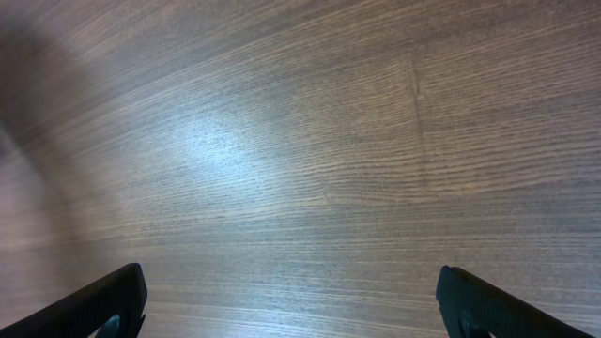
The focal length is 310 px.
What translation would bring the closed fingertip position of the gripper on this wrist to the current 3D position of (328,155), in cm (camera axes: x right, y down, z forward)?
(2.4, -4.5, 14.4)

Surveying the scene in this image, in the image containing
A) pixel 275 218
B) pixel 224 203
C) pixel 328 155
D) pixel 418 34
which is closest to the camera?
pixel 418 34

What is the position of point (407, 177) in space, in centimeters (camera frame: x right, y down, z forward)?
(7.8, 0.7, 21.7)

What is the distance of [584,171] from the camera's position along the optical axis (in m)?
0.176

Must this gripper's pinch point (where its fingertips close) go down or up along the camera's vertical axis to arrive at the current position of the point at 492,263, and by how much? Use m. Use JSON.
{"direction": "down", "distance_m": 0.028}

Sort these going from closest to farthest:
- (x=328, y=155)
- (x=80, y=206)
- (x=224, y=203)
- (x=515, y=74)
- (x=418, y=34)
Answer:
(x=515, y=74)
(x=418, y=34)
(x=328, y=155)
(x=224, y=203)
(x=80, y=206)

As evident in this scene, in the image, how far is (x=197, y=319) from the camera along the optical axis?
0.311m

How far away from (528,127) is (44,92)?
0.514 metres

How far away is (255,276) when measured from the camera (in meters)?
0.276

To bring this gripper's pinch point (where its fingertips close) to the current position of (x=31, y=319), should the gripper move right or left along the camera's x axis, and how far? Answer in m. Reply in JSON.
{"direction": "left", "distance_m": 0.052}

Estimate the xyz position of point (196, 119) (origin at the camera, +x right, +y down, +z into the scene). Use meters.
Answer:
(-0.096, -0.046, 0.289)

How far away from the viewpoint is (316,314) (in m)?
0.255

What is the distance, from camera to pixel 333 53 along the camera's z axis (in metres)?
0.230

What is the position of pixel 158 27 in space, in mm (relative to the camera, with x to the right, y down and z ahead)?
(-138, -139, 300)

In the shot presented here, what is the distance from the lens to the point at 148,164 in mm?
321

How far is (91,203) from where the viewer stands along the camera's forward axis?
366 mm

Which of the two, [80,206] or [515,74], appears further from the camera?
[80,206]

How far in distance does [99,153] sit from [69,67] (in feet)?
0.370

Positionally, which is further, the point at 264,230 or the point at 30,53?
the point at 30,53

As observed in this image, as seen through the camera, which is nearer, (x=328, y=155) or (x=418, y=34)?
(x=418, y=34)

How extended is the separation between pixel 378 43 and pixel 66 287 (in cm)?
48.3

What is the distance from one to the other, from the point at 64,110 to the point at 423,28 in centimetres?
41.1

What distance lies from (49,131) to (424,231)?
1.501ft

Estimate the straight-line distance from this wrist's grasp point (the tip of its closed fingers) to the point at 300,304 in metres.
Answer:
0.185

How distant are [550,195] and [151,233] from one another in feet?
1.140

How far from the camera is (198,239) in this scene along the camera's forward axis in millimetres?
301

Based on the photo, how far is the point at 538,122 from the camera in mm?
183
